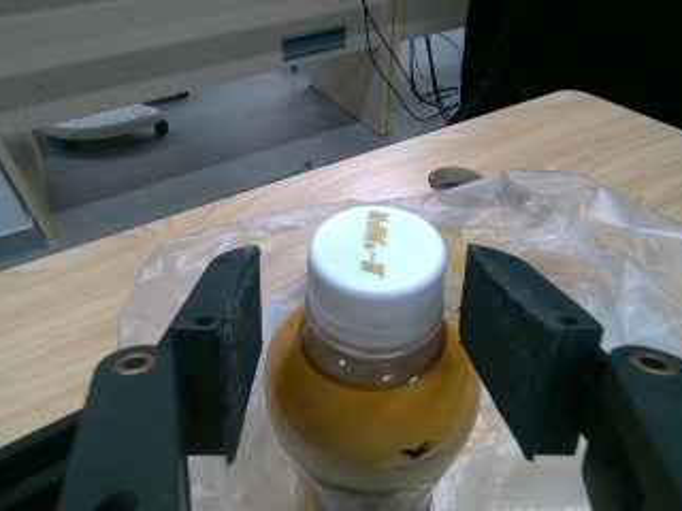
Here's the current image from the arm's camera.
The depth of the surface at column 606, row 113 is 51 cm.
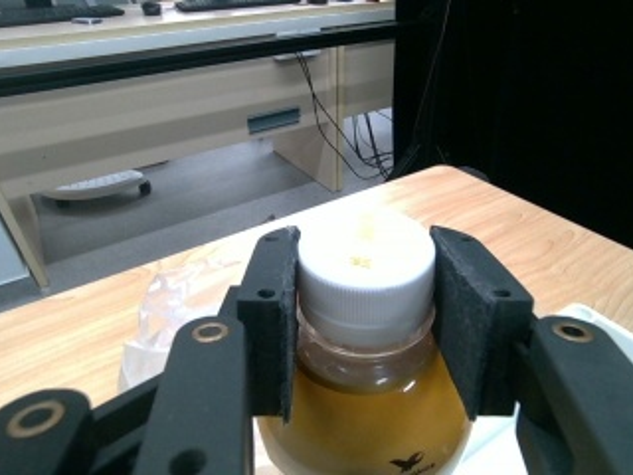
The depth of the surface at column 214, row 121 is 148 cm.
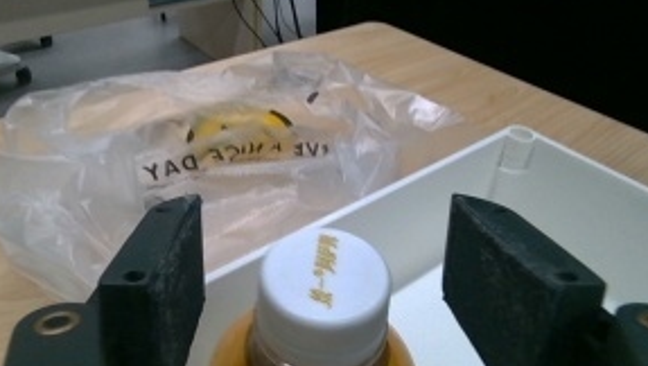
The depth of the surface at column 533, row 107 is 56 cm.
